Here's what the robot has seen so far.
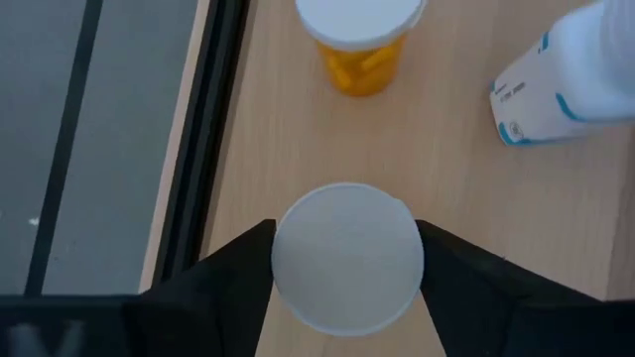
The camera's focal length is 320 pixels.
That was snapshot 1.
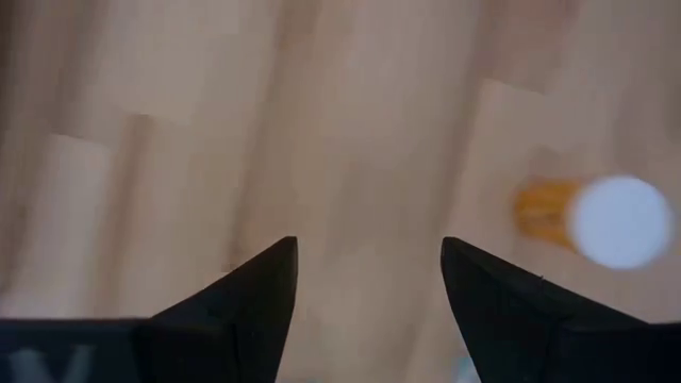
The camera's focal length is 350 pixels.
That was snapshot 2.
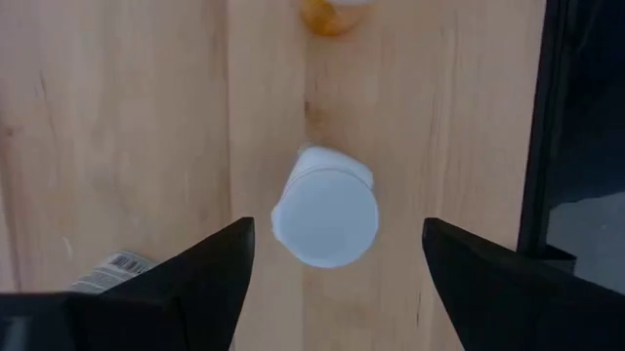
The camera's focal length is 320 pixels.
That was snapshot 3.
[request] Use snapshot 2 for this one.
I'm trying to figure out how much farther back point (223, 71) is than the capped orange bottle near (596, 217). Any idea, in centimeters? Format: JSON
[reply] {"answer_cm": 5.7}
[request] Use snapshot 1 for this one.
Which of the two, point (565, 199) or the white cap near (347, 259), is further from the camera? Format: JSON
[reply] {"answer": "point (565, 199)"}
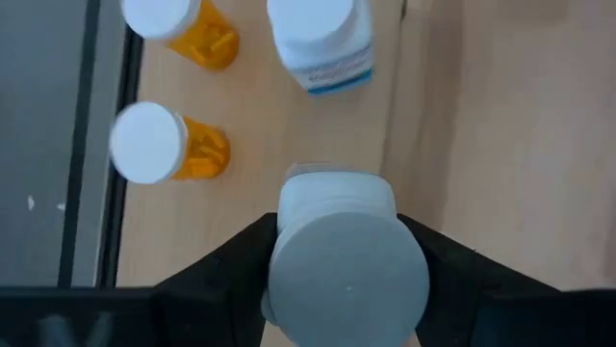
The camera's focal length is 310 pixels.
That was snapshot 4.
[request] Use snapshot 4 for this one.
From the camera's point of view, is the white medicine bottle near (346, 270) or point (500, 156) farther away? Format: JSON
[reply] {"answer": "point (500, 156)"}
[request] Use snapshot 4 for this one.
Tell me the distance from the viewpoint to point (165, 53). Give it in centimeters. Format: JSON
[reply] {"answer_cm": 24.3}
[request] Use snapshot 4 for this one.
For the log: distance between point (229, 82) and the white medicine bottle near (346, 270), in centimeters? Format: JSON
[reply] {"answer_cm": 19.7}
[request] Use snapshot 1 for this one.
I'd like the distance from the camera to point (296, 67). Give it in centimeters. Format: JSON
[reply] {"answer_cm": 17.5}
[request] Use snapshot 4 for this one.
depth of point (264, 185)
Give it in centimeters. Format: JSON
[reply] {"answer_cm": 22.6}
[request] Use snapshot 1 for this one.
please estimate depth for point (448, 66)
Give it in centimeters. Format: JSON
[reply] {"answer_cm": 16.5}
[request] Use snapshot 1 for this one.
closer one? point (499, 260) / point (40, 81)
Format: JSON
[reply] {"answer": "point (499, 260)"}
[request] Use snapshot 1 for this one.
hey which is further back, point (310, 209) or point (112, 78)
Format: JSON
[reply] {"answer": "point (112, 78)"}
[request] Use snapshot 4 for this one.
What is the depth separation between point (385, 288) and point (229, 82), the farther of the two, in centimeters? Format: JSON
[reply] {"answer_cm": 15.9}
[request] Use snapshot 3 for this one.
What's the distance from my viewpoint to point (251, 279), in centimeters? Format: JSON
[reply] {"answer_cm": 21.8}
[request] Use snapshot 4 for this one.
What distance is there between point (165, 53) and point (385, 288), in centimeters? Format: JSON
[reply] {"answer_cm": 24.8}
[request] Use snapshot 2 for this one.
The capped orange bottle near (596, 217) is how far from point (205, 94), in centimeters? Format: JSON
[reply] {"answer_cm": 23.9}
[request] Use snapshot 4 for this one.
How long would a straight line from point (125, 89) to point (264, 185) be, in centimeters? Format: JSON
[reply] {"answer_cm": 15.2}
